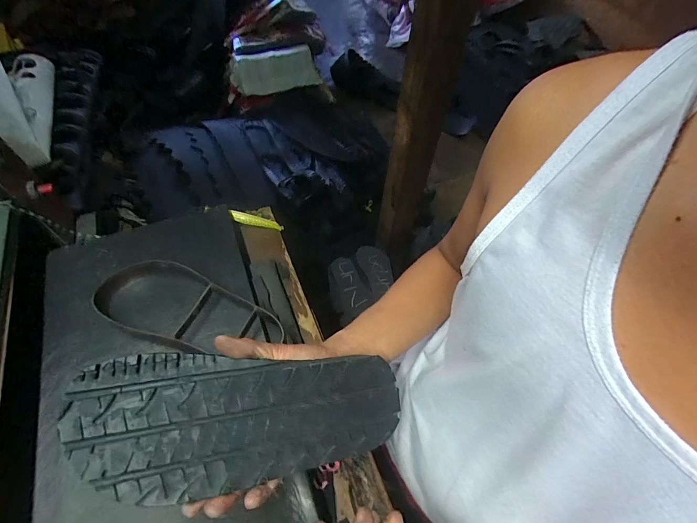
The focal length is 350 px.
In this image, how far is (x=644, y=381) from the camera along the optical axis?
17.5cm

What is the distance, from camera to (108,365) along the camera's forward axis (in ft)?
0.911

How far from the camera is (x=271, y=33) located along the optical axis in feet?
5.926

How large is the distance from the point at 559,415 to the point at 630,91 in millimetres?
192

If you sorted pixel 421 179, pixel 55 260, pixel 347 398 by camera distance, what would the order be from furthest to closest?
pixel 421 179 → pixel 55 260 → pixel 347 398

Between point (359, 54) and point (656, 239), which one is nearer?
point (656, 239)

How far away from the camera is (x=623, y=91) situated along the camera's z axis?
19.2 cm

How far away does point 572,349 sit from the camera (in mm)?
201

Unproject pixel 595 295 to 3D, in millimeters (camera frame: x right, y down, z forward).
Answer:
(131, 18, 187)

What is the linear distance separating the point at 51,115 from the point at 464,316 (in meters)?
1.332

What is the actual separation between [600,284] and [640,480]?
10.8 cm

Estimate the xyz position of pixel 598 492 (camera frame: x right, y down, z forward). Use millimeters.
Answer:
(152, 141, 214)

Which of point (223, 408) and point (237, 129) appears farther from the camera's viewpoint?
point (237, 129)

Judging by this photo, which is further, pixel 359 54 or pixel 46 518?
pixel 359 54

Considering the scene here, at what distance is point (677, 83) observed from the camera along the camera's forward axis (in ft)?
0.575

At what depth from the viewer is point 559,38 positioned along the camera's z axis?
1.862m

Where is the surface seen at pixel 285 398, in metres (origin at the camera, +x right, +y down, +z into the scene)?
(-0.055, 0.120, 0.308)

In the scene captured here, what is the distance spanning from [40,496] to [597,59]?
0.668 m

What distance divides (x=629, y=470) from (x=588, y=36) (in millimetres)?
2371

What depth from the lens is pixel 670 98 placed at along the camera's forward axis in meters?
0.174

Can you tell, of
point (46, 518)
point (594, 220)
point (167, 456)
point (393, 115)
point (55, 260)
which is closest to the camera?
point (594, 220)

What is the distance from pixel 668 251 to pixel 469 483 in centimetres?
26.2

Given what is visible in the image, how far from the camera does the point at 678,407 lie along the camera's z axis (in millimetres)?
165
